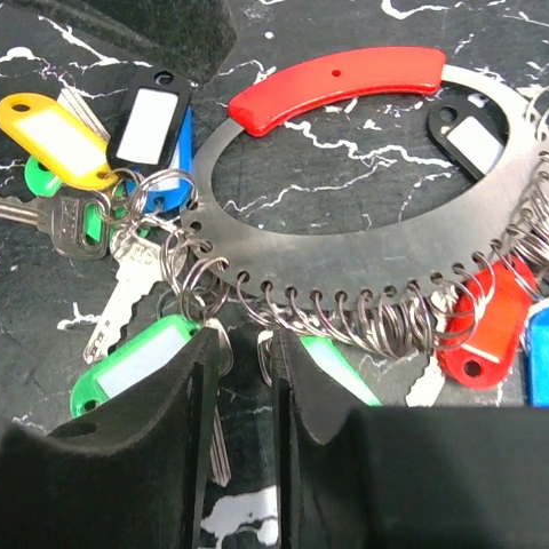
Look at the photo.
Question: If the camera image is displayed rotated a half-turn, which side, left or right, would the green tag located at column 148, row 351 be on relative to the red segment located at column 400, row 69?
Answer: right

Question: In a horizontally flipped copy of this image, which side of the key located at column 134, row 251 would the red segment be on, left or right?
Answer: left

Question: Taking image rows numbered from the top, is the row of the green tag located at column 148, row 351 minus the row of the key located at column 134, row 251 positive or negative?
Answer: positive

